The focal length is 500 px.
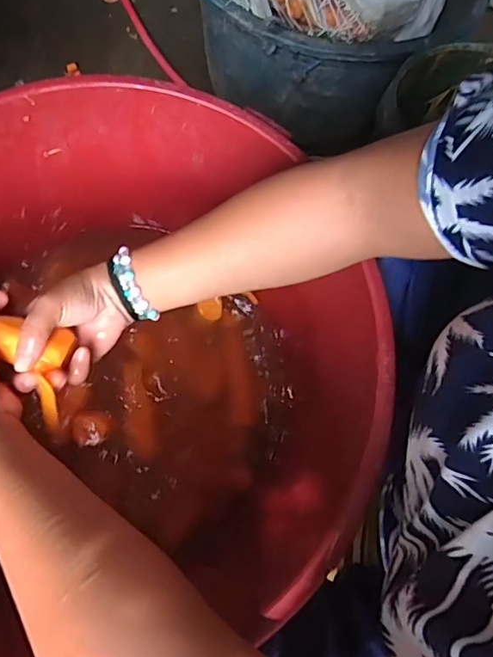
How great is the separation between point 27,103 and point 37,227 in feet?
0.600

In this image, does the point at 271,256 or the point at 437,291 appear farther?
the point at 437,291

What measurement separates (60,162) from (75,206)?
0.084 metres

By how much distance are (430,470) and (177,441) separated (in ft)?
1.156

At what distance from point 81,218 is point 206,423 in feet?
0.950

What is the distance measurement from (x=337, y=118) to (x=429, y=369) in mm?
818

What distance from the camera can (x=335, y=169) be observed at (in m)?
0.319

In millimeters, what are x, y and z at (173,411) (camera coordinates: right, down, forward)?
(-88, 91, 589)

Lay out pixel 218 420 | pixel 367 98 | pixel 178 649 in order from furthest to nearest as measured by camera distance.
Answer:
1. pixel 367 98
2. pixel 218 420
3. pixel 178 649

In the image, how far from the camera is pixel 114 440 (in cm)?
56.3

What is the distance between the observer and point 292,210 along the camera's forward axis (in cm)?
33.3

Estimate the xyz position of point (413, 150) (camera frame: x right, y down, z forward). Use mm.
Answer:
(97, -107, 297)

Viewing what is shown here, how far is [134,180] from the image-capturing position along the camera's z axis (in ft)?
1.786

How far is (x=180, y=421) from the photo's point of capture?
1.935 ft

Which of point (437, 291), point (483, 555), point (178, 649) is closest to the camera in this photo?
point (483, 555)

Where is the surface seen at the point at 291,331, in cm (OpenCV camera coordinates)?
(5.0, -0.1, 61.0)

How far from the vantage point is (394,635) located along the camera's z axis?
9.40 inches

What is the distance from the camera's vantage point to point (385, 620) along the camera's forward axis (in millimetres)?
246

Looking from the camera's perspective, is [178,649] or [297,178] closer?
[178,649]

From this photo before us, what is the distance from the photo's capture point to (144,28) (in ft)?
3.650

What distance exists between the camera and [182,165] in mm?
510

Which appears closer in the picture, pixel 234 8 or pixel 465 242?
pixel 465 242

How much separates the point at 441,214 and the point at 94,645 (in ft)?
0.885
